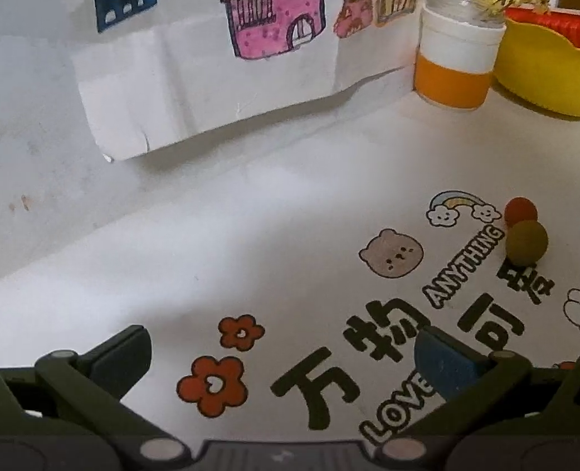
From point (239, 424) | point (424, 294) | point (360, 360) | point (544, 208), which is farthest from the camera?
point (544, 208)

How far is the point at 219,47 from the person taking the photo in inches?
9.00

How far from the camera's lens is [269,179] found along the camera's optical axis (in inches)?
10.94

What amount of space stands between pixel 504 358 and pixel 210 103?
21.3 cm

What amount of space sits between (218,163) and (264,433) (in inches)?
7.20

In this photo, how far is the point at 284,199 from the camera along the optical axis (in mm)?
265

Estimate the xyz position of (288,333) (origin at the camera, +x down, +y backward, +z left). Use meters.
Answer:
(0.047, -0.194, 0.000)

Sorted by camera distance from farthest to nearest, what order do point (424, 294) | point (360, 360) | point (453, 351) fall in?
point (424, 294) → point (360, 360) → point (453, 351)

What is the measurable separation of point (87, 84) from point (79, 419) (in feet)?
0.598

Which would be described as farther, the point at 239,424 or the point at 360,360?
the point at 360,360

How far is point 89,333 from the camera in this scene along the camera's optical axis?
0.187 meters

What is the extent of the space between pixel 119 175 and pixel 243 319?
0.118 m

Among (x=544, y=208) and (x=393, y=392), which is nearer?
(x=393, y=392)

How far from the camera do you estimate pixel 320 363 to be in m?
0.182

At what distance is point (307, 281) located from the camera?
21.8 cm

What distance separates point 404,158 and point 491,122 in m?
0.132

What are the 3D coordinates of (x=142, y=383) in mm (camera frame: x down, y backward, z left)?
(67, -170, 66)

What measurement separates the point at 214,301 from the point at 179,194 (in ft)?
0.291

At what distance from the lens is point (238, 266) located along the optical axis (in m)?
0.223

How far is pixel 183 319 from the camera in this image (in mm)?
197

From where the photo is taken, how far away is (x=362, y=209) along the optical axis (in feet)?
0.856

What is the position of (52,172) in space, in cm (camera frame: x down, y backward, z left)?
(-3.5, -20.5, 13.5)
